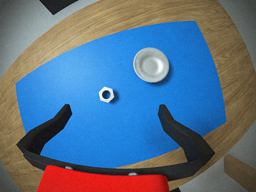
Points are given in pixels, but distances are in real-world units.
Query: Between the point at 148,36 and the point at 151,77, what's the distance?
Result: around 114mm
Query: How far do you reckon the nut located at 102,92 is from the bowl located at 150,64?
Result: around 133mm
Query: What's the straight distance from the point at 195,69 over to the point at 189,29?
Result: around 129mm
